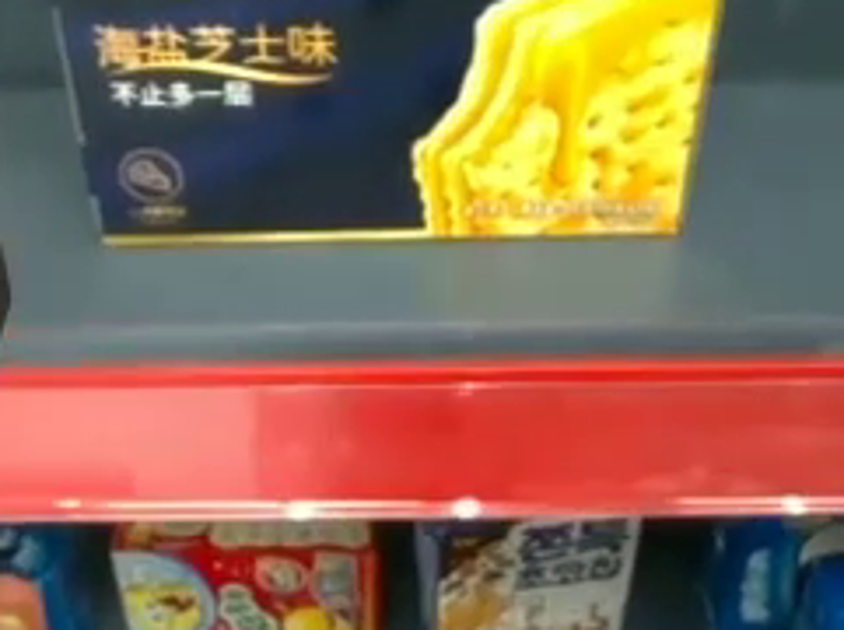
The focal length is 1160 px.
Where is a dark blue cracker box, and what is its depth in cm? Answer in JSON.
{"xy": [390, 29], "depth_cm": 27.7}
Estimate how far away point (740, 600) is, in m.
0.66
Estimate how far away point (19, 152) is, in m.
0.36
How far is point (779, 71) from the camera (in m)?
0.38
